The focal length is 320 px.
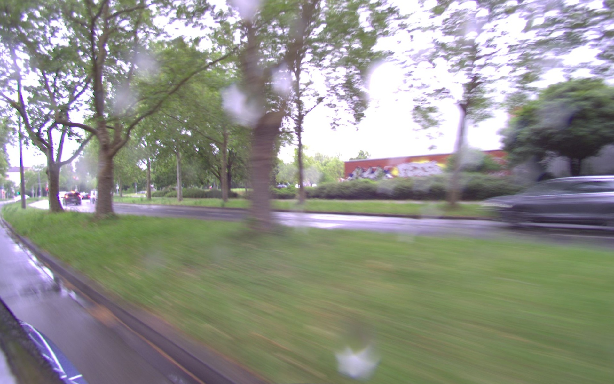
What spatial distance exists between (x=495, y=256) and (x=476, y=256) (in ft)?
1.10

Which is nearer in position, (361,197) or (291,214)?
(291,214)

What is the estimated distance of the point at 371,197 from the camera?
27073 millimetres

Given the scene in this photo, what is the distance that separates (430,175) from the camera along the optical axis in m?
30.6

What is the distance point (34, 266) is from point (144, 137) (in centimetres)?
2625

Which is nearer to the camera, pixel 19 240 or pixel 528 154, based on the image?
pixel 19 240

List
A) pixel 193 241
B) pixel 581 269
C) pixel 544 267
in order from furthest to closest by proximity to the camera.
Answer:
pixel 193 241
pixel 544 267
pixel 581 269

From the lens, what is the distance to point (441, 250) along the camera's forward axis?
21.3 feet

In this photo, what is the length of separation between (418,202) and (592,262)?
20.2 meters

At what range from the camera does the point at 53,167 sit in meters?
20.2

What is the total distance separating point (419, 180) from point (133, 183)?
2072 inches

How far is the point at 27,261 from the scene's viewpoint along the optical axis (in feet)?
33.5

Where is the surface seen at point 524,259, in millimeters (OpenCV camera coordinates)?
(3870, 1161, 5542)

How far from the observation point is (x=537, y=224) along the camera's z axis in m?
10.1

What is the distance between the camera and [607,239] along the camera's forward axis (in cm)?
905

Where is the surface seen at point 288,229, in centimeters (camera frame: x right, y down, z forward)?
(-30, 84, 709)

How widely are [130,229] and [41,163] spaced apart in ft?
56.2

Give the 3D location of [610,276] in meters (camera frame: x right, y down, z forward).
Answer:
(4.22, 1.14, 4.37)

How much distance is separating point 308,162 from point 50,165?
46195 mm

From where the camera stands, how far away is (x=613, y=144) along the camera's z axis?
1727 cm

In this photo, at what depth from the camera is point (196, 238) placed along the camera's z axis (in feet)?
34.0

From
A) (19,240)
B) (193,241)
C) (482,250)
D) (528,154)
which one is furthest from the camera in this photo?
(528,154)
